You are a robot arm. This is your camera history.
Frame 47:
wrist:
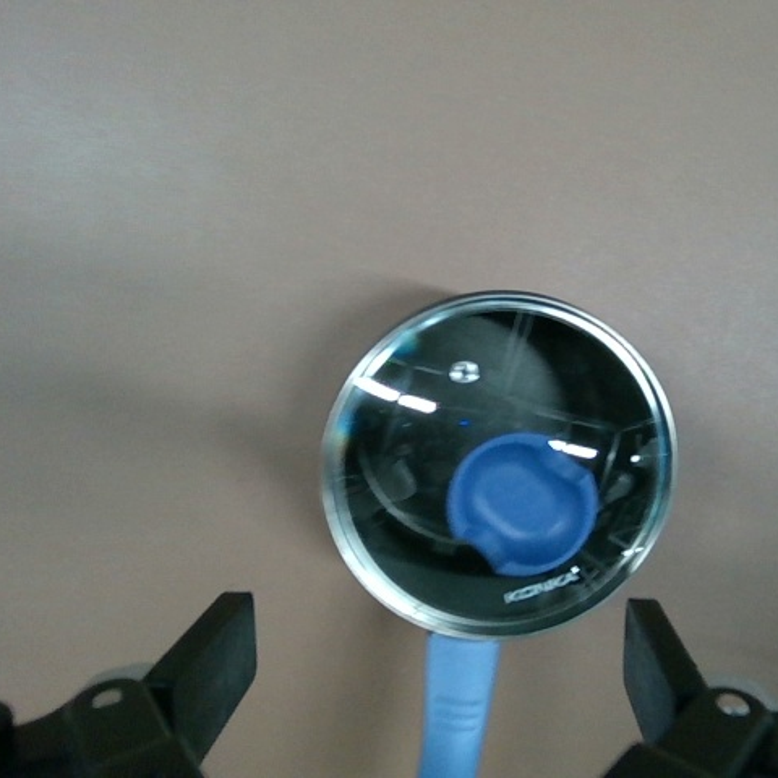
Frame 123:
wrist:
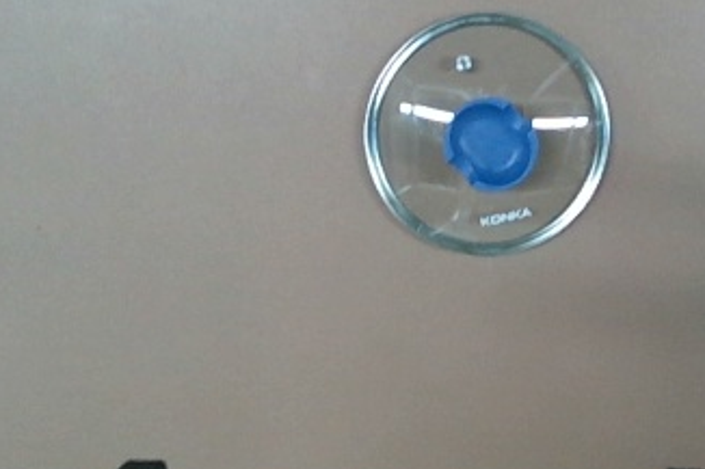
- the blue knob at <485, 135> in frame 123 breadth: 62mm
